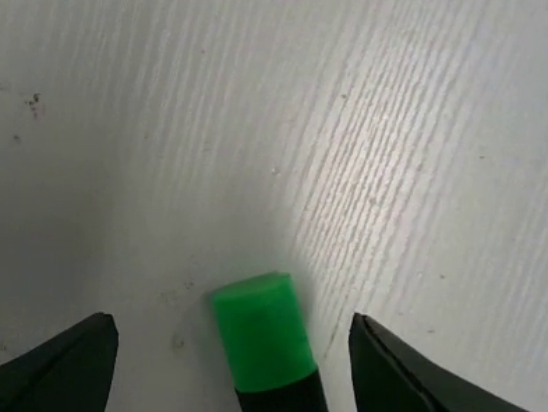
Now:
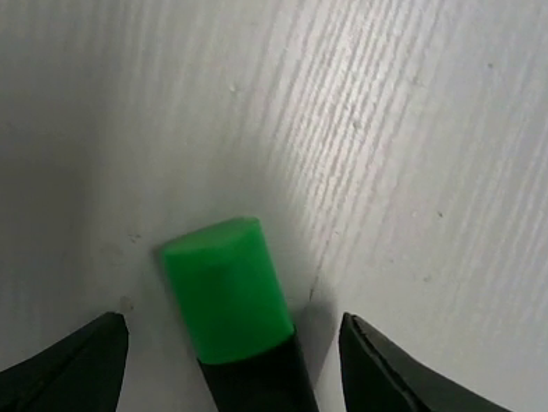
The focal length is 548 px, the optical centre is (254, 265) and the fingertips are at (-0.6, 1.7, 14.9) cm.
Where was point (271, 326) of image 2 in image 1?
[297, 362]
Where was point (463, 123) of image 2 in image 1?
[461, 202]
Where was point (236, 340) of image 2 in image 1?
[268, 372]
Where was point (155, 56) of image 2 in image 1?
[213, 145]
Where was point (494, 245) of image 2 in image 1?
[489, 303]
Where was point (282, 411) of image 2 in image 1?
out of view
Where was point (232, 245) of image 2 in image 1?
[268, 293]
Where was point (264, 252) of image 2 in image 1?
[293, 300]
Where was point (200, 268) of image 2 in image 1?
[240, 311]
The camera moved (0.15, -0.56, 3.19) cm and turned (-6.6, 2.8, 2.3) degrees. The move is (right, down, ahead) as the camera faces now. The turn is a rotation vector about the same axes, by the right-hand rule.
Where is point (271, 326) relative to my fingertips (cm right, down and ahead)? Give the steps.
Same point in image 1: (297, 362)
Lens distortion: small
With the camera's turn undone = (297, 362) rotated by (6.6, -2.8, -2.3) degrees = (272, 297)
Parallax in y = 297 - 326 = -29 px
Pixels from centre = 297 - 265 = 32 px
Depth = (focal length * move down - pixels from centre * move ahead) / parallax = (548 * (-0.56) - 32 * 3.19) / (-29) = (-306.88 - 102.08) / (-29) = -408.96 / (-29) = 14.1 cm
Right of the camera = (x - centre x) * depth / focal length = (271 - 254) * 14.1 / 548 = 0.4 cm
Down from the camera = (y - centre y) * depth / focal length = (326 - 265) * 14.1 / 548 = 1.6 cm
Offset = (right, down, depth) - fingertips = (0.4, 1.6, 14.1) - (-0.6, 1.7, 14.9) = (1.0, -0.1, -0.8) cm
Would the fingertips close on that exact spot? yes
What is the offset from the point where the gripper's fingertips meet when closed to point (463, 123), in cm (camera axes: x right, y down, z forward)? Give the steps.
Same point in image 1: (461, 202)
Lens distortion: small
With the camera's turn undone = (461, 202) rotated by (6.6, -2.8, -2.3) degrees = (431, 131)
Parallax in x = 431 - 463 = -32 px
Pixels from centre = 431 - 254 = 177 px
Depth = (focal length * move right - pixels from centre * move ahead) / parallax = (548 * 0.15 - 177 * 3.19) / (-32) = (82.2 - 564.63) / (-32) = -482.43 / (-32) = 15.1 cm
Right of the camera = (x - centre x) * depth / focal length = (463 - 254) * 15.1 / 548 = 5.8 cm
Down from the camera = (y - centre y) * depth / focal length = (123 - 265) * 15.1 / 548 = -3.9 cm
Offset = (right, down, depth) - fingertips = (5.8, -3.9, 15.1) - (-0.6, 1.7, 14.9) = (6.4, -5.6, 0.2) cm
Would the fingertips close on that exact spot? no
